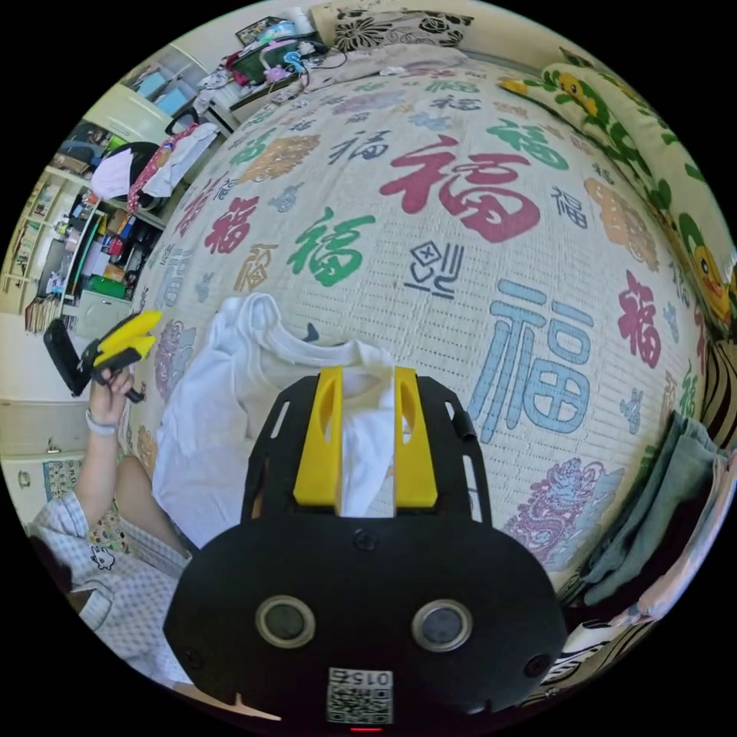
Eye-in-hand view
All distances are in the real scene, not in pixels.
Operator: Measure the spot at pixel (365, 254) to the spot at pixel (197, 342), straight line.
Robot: 30.5 cm
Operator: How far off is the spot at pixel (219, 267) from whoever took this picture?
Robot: 29.1 cm
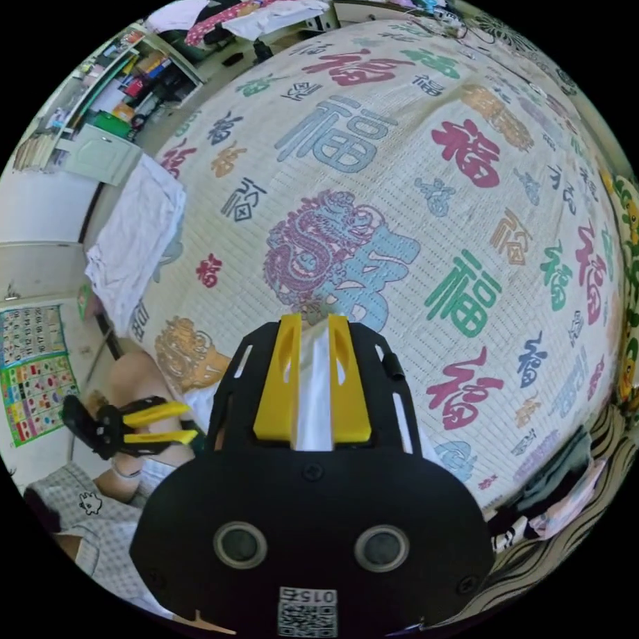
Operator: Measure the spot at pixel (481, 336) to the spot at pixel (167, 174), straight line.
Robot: 58.7 cm
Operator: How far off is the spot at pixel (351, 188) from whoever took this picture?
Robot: 21.1 cm
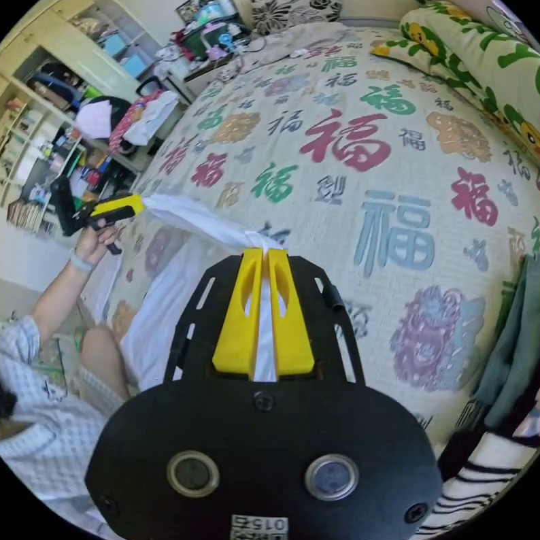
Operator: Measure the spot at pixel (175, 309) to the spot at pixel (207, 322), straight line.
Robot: 41.6 cm
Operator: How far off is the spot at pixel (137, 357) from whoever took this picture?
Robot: 46.1 cm
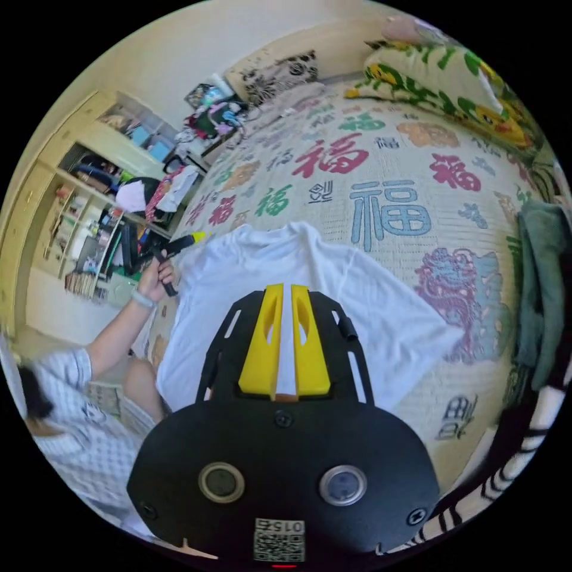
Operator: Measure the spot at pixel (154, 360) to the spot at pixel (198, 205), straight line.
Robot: 76.2 cm
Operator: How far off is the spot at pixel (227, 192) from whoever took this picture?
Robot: 57.4 cm
